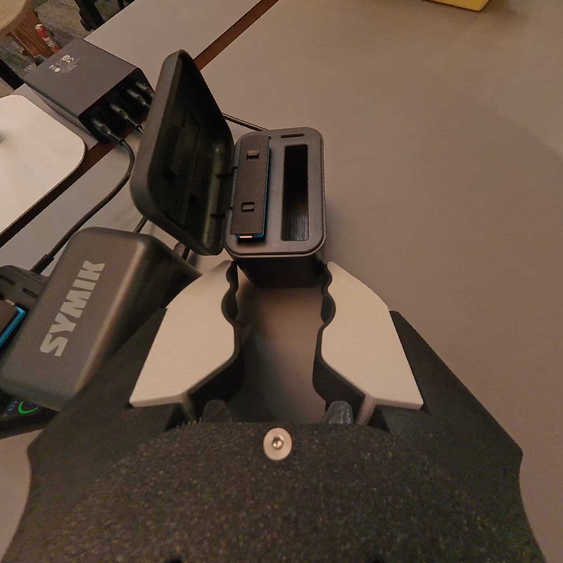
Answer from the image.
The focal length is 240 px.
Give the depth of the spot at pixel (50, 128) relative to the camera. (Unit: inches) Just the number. 8.9
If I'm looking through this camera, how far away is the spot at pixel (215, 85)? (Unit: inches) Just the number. 8.8
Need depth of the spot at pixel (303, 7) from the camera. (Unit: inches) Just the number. 9.7
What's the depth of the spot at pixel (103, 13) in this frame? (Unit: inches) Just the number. 67.8
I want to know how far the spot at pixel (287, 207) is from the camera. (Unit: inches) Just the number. 4.8
